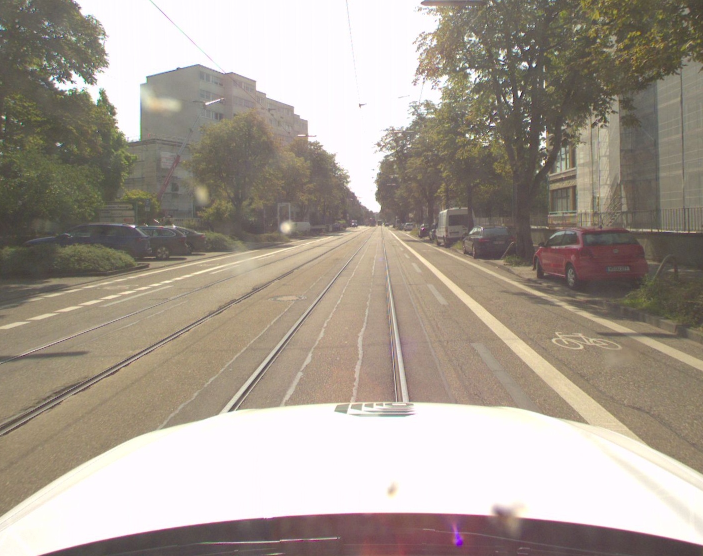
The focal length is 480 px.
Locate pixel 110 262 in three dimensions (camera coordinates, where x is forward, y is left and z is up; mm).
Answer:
(15810, 7654, 559)

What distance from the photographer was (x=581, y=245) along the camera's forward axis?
427 inches

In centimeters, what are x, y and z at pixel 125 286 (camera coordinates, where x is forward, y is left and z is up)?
(1286, 580, -16)

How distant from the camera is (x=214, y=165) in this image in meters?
38.6

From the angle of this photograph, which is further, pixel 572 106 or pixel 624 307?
pixel 572 106

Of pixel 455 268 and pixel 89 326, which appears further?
pixel 455 268

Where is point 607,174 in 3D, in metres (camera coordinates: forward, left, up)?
(32.36, -17.80, 7.12)

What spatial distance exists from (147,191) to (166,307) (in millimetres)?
55216

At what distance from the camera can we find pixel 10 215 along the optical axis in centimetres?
2538

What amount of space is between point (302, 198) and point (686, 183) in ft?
138

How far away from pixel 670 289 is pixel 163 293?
1018 centimetres

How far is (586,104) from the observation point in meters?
16.2

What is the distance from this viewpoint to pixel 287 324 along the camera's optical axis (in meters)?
7.46

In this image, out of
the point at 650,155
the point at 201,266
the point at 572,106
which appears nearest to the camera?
the point at 572,106

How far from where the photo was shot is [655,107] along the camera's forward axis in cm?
2740

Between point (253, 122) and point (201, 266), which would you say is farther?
point (253, 122)

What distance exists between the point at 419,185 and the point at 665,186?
23.5m

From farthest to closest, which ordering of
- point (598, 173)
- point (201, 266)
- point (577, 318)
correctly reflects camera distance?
1. point (598, 173)
2. point (201, 266)
3. point (577, 318)

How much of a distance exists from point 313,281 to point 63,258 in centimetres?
818

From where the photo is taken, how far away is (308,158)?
70.1 meters

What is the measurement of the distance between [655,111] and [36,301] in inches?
1248

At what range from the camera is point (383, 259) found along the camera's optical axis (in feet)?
66.5

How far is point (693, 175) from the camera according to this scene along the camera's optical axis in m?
24.5
